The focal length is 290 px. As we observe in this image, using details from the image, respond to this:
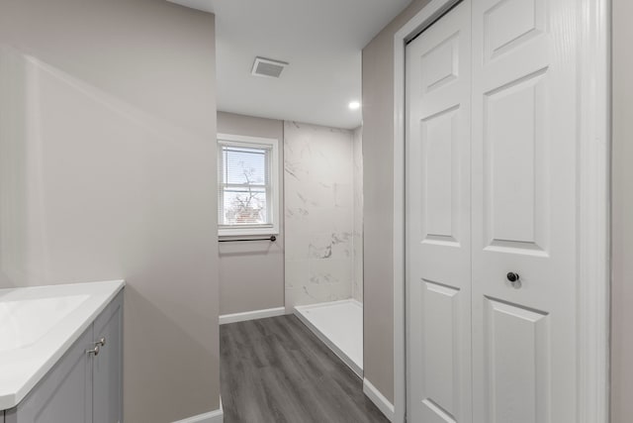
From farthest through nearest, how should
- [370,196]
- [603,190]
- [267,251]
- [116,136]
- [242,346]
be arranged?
[267,251], [242,346], [370,196], [116,136], [603,190]

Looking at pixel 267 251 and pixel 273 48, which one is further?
pixel 267 251

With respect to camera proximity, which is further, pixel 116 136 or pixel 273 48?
pixel 273 48

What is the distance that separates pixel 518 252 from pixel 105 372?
181cm

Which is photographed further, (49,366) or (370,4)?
(370,4)

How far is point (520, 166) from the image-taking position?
1.16 metres

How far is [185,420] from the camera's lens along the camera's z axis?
168 cm

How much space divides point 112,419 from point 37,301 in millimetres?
643

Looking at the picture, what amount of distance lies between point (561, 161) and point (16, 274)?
7.82ft

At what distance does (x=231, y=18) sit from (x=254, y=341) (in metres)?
2.74

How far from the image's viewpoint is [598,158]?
0.92 metres

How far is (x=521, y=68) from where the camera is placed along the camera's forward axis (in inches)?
45.1

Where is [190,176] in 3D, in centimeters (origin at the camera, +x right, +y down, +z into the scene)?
(-74, -20, 173)

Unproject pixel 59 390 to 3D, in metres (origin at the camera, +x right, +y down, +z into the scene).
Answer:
(-0.75, 0.52, 0.86)

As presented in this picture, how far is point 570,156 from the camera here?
1.00 metres

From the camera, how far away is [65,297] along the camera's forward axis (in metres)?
1.30

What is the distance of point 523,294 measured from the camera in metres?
1.14

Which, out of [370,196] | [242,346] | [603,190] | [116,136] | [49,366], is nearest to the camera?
[49,366]

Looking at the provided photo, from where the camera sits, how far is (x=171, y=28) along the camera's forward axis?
1.70 metres

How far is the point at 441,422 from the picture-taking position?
151cm

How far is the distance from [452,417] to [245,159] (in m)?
3.18

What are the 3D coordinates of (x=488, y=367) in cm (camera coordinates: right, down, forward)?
(75, 68, 129)

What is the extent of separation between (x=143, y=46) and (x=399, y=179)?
163 cm
